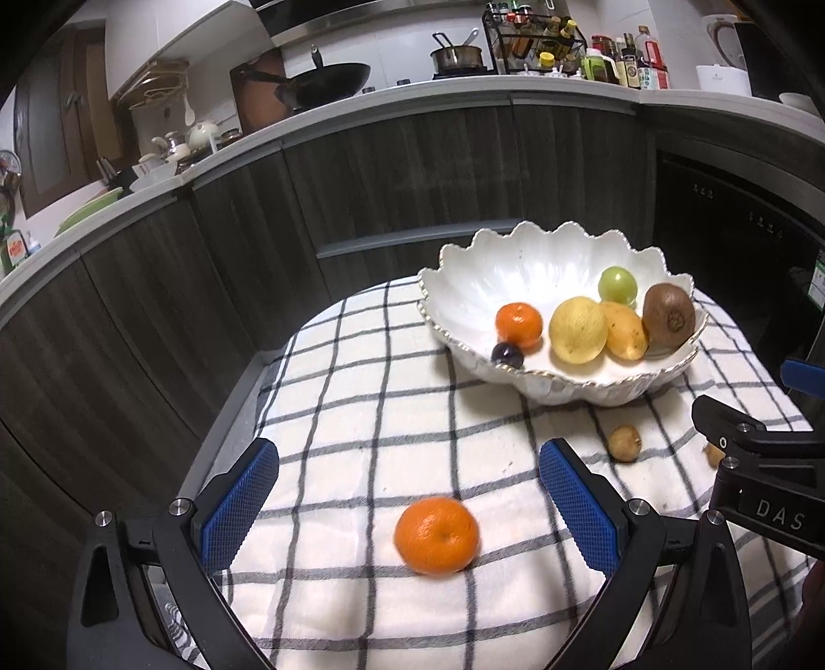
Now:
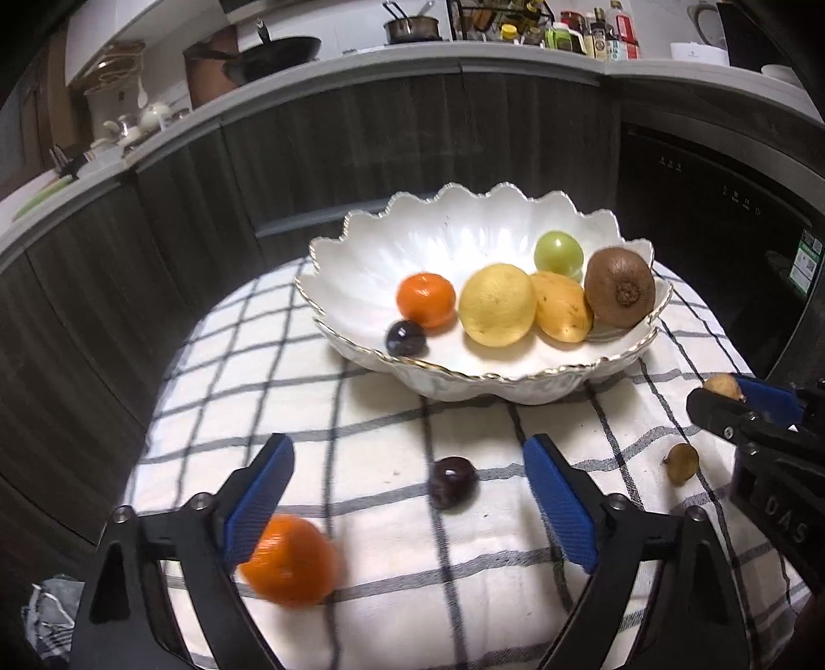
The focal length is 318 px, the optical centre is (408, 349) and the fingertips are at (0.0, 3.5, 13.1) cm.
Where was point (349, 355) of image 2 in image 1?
[474, 369]
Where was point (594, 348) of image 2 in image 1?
[650, 363]
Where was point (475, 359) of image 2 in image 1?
[562, 373]
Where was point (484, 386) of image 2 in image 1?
[583, 391]
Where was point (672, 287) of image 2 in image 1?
[708, 313]
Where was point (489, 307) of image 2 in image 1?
[576, 333]
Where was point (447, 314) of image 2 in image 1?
[537, 337]
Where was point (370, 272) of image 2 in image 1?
[463, 299]
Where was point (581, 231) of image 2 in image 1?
[634, 265]
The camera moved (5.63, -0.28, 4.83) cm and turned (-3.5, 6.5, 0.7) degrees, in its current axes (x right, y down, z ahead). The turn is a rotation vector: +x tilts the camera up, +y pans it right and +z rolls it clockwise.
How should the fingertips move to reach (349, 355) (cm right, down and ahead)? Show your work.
In image 1: (474, 369)
Lens distortion: small
With the camera's turn undone = (474, 369) rotated by (3.5, -6.5, -0.7) degrees = (437, 349)
Parallax in x = 437 - 349 = 88 px
Pixels from centre = 437 - 408 = 29 px
Depth = (focal length * move right - pixels from centre * move ahead) / parallax = (318 * 5.63 - 29 * 4.83) / 88 = (1790.34 - 140.07) / 88 = 1650.27 / 88 = 18.8 cm
Right of the camera = (x - centre x) * depth / focal length = (349 - 408) * 18.8 / 318 = -3.5 cm
Down from the camera = (y - centre y) * depth / focal length = (355 - 349) * 18.8 / 318 = 0.4 cm
Offset = (right, down, depth) - fingertips = (-3.5, 0.4, 18.8) - (0.0, 3.5, 13.1) = (-3.5, -3.1, 5.7) cm
Between the fingers? no
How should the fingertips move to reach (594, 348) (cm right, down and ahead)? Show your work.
In image 1: (650, 363)
Lens distortion: too large to triangulate
Depth by eye ~ 19.7 cm
Right of the camera ~ 13.1 cm
Down from the camera ~ -0.1 cm
Offset = (right, down, depth) - fingertips = (13.1, -0.1, 19.7) - (0.0, 3.5, 13.1) = (13.1, -3.6, 6.6) cm
Between the fingers? no
